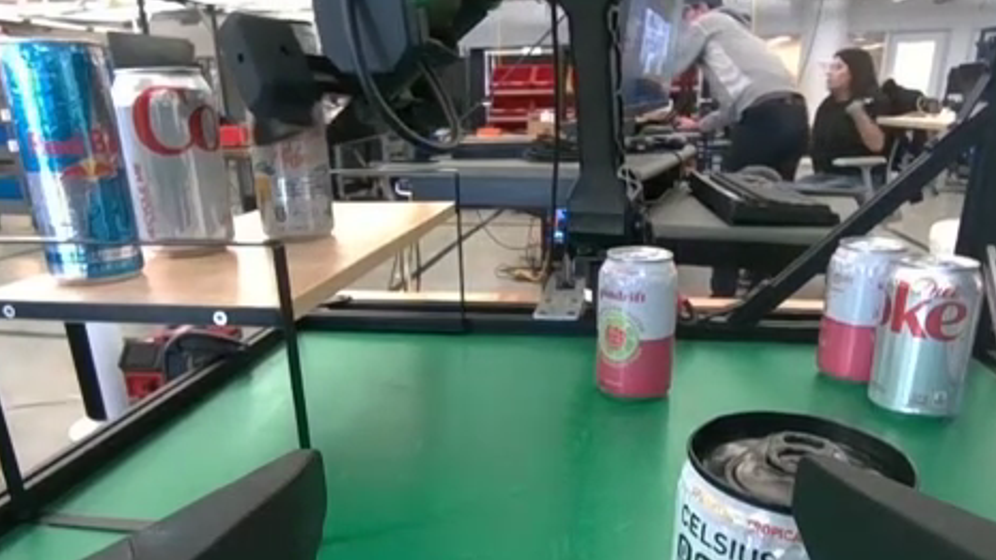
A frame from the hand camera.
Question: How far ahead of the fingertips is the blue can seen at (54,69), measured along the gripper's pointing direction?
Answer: Along the gripper's pointing direction, the blue can lies ahead of the fingertips by 29.4 cm.

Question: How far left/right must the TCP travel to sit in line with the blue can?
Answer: Compared with the fingertips, the blue can sits off to the side by 24.6 cm to the left.

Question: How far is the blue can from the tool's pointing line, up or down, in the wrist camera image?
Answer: In the wrist view, the vertical jog that puts the tool tip in line with the blue can is 7.6 cm up.

